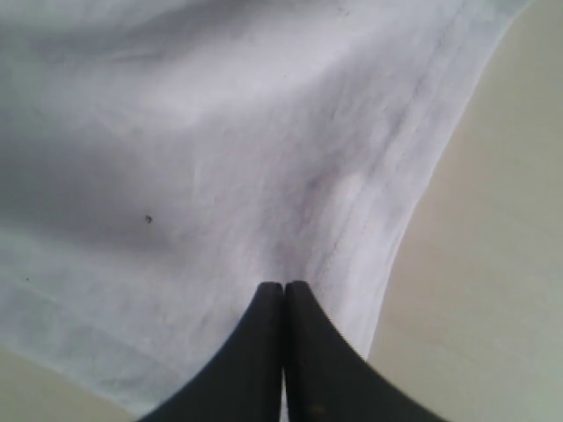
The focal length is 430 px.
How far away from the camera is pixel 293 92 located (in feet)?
0.577

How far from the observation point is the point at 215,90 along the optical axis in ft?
0.582

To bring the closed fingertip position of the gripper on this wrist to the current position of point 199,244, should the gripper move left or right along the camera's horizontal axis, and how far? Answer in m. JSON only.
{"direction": "left", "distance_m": 0.032}

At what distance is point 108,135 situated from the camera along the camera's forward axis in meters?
0.179

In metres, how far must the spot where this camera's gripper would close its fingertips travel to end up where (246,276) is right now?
0.056

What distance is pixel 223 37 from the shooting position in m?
0.178

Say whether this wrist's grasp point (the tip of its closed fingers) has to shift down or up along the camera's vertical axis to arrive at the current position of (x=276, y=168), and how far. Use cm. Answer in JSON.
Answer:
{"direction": "up", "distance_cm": 4.3}

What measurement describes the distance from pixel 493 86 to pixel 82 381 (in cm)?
20.1

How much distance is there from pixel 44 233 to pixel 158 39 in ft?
0.302

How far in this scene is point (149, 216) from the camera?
0.177 meters

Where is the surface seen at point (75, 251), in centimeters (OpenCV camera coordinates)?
(-8.4, 2.3, 17.8)

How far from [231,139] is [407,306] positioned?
0.097m

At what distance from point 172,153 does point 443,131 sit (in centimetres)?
10.9

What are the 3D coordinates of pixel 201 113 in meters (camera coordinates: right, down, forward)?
(-0.032, -0.033, 0.177)

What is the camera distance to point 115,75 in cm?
17.9

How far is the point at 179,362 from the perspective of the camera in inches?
6.88

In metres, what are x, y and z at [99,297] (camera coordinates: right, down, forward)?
(-0.073, 0.042, 0.177)

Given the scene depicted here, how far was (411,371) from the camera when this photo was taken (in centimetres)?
17.0

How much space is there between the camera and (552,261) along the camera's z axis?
169mm

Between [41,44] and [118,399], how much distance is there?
0.485 feet

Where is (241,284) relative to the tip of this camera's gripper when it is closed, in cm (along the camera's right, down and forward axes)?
(-1.5, 0.4, 5.5)

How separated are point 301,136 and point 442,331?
3.73 inches
